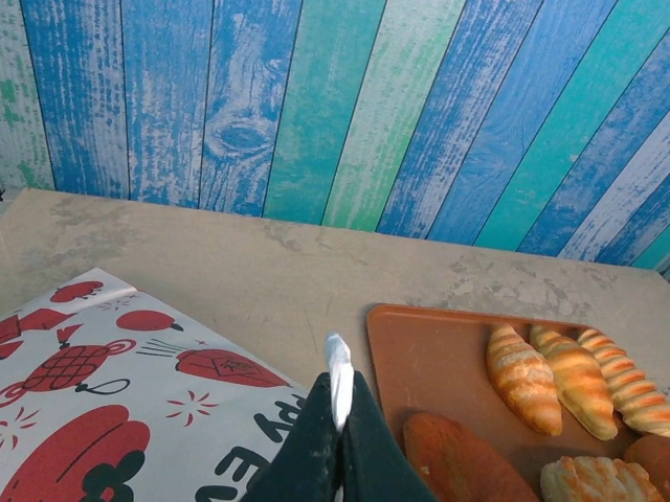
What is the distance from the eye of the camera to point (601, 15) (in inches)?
20.17

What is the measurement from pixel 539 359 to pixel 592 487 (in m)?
0.134

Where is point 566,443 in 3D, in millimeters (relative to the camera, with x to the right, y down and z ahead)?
(255, 214, 448)

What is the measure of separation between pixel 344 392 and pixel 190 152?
54.4cm

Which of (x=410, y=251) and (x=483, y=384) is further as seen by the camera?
(x=410, y=251)

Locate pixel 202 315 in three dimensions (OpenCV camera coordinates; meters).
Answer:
(-0.149, 0.071, 0.454)

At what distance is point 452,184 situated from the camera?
650 mm

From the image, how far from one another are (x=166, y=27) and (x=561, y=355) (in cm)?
60.1

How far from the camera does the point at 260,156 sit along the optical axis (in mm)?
574

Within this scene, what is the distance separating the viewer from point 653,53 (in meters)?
0.553

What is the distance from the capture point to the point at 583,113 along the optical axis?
1.967 ft

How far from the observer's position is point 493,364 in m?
0.484

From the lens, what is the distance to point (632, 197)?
0.718m

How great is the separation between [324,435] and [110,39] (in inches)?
21.19

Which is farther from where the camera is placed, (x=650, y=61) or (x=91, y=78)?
(x=650, y=61)

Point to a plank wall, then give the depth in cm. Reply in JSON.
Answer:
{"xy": [314, 94], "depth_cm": 53.0}

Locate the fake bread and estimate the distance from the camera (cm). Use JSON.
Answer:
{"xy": [571, 383], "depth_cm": 47.7}

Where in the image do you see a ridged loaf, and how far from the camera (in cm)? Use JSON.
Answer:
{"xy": [628, 383], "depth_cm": 49.4}

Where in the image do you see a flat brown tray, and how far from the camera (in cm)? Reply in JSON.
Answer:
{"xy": [420, 351], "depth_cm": 49.4}

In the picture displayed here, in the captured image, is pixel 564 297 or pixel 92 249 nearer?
pixel 92 249

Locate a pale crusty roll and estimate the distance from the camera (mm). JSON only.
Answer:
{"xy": [592, 481], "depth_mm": 373}

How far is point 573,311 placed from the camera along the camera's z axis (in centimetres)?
64.3
